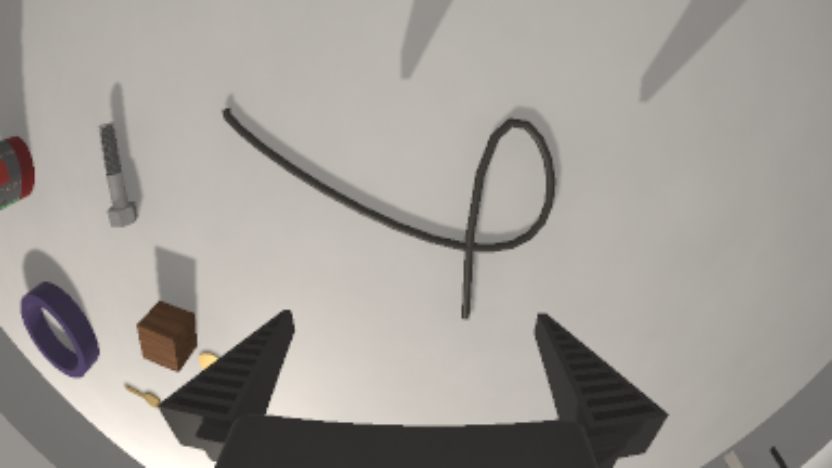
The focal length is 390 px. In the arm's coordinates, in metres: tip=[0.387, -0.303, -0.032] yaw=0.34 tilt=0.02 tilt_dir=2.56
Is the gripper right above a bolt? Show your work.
Bolt: pixel (115, 178)
Where the gripper would land: (417, 258)
Offset right in the image ≈ -0.190 m
Offset up in the image ≈ 0.054 m
Image right, in the arm's axes = (cos(yaw), sin(yaw)) = (cos(0.34), sin(0.34)) = (0.943, 0.333)
Image up, in the arm's axes = (-sin(yaw), cos(yaw)) = (-0.333, 0.943)
Move = offset right · image right + offset up · image up = -0.190 · (0.943, 0.333) + 0.054 · (-0.333, 0.943) = (-0.197, -0.012) m
Goal = tip + move = (0.387, -0.303) + (-0.197, -0.012) = (0.190, -0.315) m
Distance to move = √((-0.197)² + (-0.012)²) = 0.197 m
Lined up (within 0.02 m)? 0.197 ≥ 0.02, so no
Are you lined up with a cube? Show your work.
Cube: pixel (167, 336)
Where the gripper would land: (417, 258)
Offset right in the image ≈ -0.165 m
Offset up in the image ≈ -0.049 m
Image right, in the arm's axes = (cos(yaw), sin(yaw)) = (cos(0.34), sin(0.34)) = (0.943, 0.333)
Image up, in the arm's axes = (-sin(yaw), cos(yaw)) = (-0.333, 0.943)
Move = offset right · image right + offset up · image up = -0.165 · (0.943, 0.333) + (-0.049) · (-0.333, 0.943) = (-0.139, -0.101) m
Goal = tip + move = (0.387, -0.303) + (-0.139, -0.101) = (0.248, -0.404) m
Distance to move = √((-0.139)² + (-0.101)²) = 0.172 m
Lined up (within 0.02 m)? 0.172 ≥ 0.02, so no
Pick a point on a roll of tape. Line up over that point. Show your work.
Roll of tape: pixel (68, 319)
Where the gripper would land: (417, 258)
Offset right in the image ≈ -0.301 m
Offset up in the image ≈ -0.063 m
Image right, in the arm's axes = (cos(yaw), sin(yaw)) = (cos(0.34), sin(0.34)) = (0.943, 0.333)
Image up, in the arm's axes = (-sin(yaw), cos(yaw)) = (-0.333, 0.943)
Move = offset right · image right + offset up · image up = -0.301 · (0.943, 0.333) + (-0.063) · (-0.333, 0.943) = (-0.263, -0.160) m
Goal = tip + move = (0.387, -0.303) + (-0.263, -0.160) = (0.124, -0.463) m
Distance to move = √((-0.263)² + (-0.160)²) = 0.308 m
Lined up before moving (within 0.02 m)? 0.308 ≥ 0.02, so no
